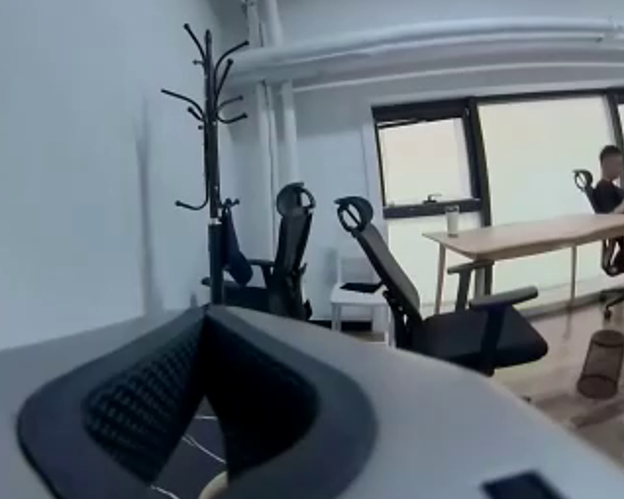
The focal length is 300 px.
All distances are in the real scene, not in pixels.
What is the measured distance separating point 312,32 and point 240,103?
84.7cm

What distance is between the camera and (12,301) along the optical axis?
20.06 inches

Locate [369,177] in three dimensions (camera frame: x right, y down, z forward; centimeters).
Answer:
(46.2, -53.4, 233.2)

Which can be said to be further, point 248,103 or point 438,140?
point 438,140

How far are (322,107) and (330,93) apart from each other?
0.135 meters

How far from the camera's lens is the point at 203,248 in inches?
66.73

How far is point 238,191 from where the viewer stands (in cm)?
226.5

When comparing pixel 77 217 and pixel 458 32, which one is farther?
pixel 458 32

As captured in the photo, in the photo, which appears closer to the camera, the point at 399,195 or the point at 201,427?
the point at 201,427

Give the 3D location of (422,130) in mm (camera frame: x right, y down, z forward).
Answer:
(1014, -968, 2521)

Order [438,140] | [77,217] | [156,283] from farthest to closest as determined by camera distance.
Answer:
[438,140] → [156,283] → [77,217]

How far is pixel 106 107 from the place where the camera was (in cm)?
78.4

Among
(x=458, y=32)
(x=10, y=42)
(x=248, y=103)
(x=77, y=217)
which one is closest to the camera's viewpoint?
(x=10, y=42)

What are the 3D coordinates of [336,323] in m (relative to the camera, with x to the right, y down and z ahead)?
(0.169, 0.486, 2.084)

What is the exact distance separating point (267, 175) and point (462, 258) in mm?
1624

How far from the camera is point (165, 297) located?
128.9 centimetres

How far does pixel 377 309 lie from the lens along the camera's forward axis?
8.162ft

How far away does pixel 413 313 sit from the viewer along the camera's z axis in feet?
4.093

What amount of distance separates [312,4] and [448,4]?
1138 millimetres

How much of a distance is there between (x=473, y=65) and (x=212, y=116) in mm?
2258

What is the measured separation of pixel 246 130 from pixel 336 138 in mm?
732

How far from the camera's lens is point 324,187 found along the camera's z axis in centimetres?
235.3

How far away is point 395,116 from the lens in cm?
244.8
